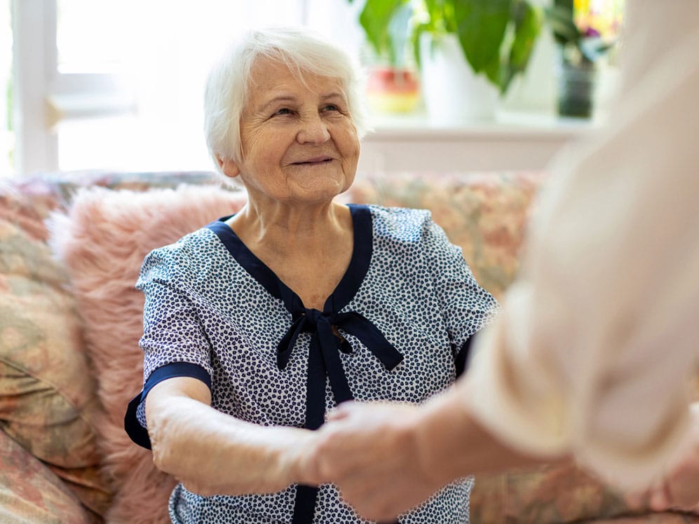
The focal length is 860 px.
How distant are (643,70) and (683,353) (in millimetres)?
233

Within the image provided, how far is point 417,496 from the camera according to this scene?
0.80 metres

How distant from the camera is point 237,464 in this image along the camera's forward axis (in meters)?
0.98

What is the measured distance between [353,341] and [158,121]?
4.87 feet

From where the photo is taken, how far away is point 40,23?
250 centimetres

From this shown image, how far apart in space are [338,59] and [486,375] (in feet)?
3.10

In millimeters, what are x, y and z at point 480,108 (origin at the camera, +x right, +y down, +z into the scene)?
(468, -546, 3057)

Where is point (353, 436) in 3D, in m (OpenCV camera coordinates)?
(0.00, 0.16, 0.80)

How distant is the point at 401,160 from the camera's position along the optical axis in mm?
2900

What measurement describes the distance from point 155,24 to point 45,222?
1.13 m

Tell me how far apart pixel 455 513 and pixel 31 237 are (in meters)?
0.95

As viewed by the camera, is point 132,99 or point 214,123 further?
point 132,99

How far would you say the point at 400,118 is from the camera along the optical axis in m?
3.15

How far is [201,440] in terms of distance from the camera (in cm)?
103

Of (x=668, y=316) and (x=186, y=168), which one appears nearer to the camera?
(x=668, y=316)

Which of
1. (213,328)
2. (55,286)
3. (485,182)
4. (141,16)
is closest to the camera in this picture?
(213,328)

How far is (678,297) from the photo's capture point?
0.63 m

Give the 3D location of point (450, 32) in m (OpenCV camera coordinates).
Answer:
(0.35, -0.79, 2.94)

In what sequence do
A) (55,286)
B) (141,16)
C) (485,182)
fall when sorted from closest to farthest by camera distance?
(55,286) → (485,182) → (141,16)

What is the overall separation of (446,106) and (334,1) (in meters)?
0.55

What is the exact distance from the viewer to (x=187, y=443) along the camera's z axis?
105cm

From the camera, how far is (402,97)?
321cm

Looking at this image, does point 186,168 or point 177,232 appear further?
point 186,168
